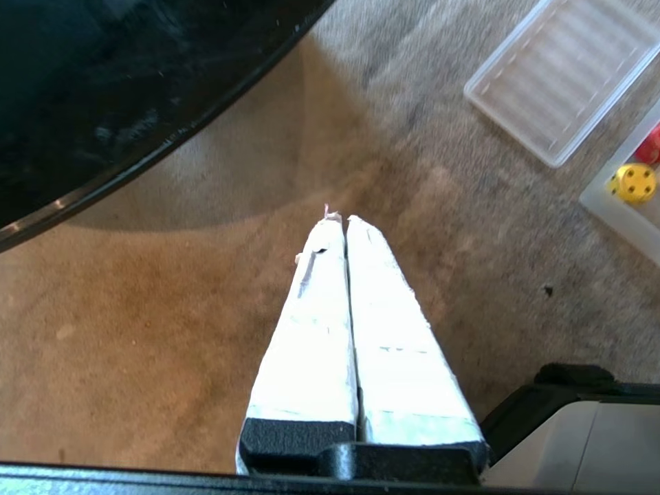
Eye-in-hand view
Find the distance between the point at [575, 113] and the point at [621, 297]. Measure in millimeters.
281 mm
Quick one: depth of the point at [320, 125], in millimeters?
681 mm
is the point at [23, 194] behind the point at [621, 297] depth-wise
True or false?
False
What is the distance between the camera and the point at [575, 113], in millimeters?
700 mm
